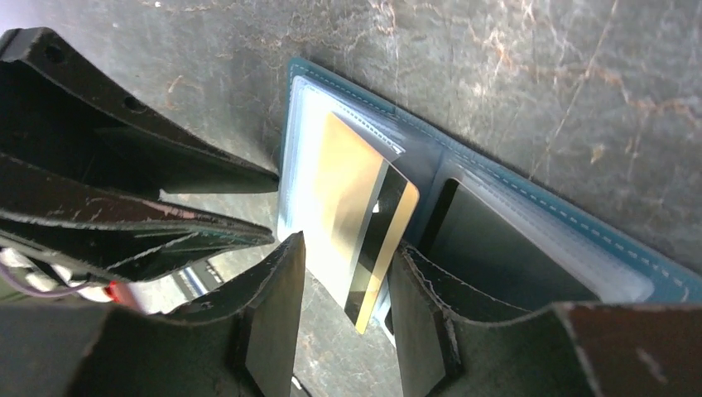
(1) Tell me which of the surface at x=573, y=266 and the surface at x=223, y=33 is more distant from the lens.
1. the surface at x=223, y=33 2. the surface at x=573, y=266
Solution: 1. the surface at x=223, y=33
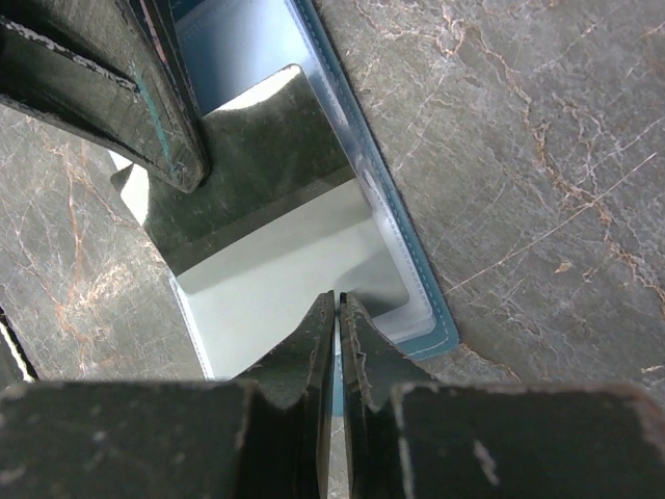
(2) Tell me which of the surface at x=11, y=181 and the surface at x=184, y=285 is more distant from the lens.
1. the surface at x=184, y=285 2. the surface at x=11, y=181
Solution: 2. the surface at x=11, y=181
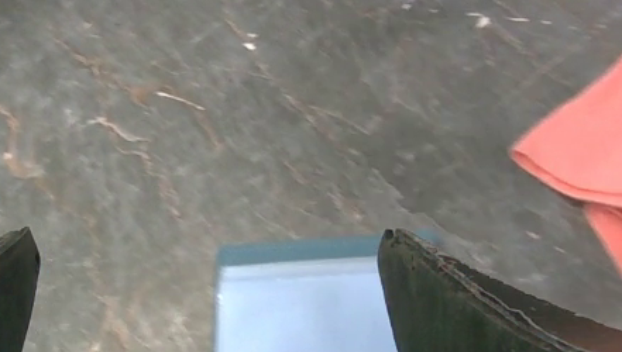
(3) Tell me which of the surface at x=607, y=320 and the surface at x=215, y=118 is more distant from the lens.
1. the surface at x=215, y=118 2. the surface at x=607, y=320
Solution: 1. the surface at x=215, y=118
